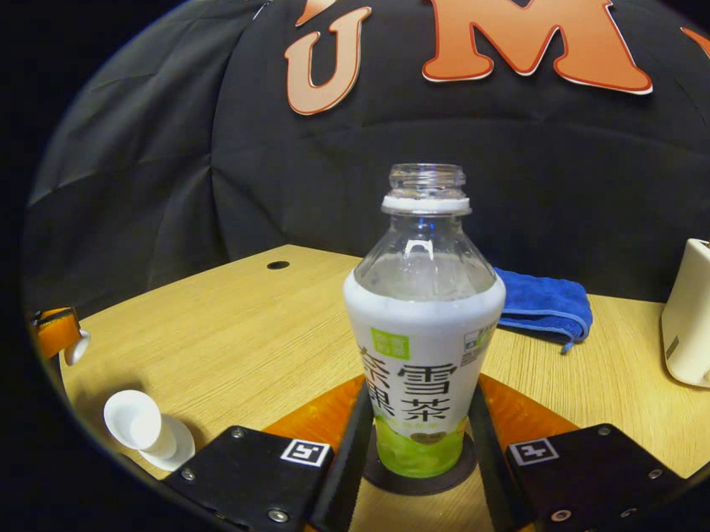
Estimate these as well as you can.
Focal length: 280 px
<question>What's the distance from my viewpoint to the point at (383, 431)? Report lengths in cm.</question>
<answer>It's 11.4 centimetres away.</answer>
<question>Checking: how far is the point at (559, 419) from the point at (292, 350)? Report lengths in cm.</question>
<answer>Somewhere around 29.6 centimetres.</answer>
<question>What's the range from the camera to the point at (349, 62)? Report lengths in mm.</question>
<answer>Close to 396 millimetres.</answer>
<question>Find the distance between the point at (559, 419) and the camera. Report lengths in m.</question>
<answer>Looks like 0.069 metres.</answer>
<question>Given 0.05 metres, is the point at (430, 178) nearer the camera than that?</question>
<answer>no</answer>
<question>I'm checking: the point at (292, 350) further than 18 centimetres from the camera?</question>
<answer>yes</answer>
